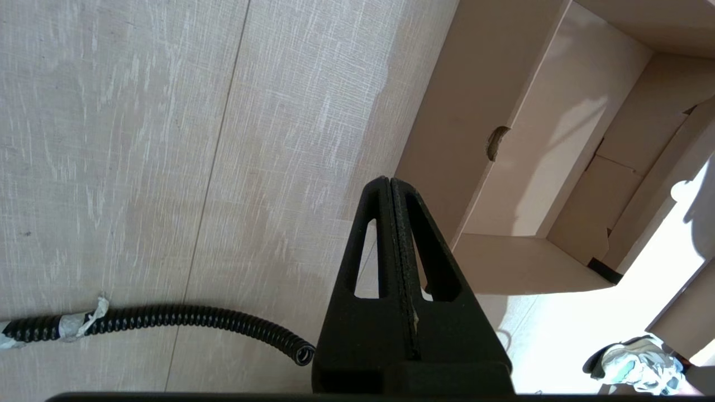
Give a pixel on the box, and its distance along the optical axis in cm. Don't guess: give missing if it isn't shown. Answer: (x=536, y=167), 45.9 cm
What is the depth value of the spot at pixel (x=384, y=45)? (Unit: cm) Answer: approximately 31.4 cm
